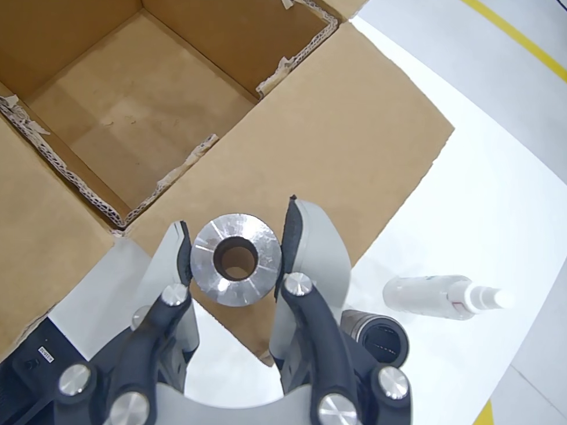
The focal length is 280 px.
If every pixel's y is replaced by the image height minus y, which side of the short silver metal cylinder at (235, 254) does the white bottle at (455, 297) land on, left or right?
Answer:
right
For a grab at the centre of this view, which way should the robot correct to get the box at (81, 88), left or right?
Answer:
left
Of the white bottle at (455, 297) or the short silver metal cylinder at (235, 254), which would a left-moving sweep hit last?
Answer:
the short silver metal cylinder
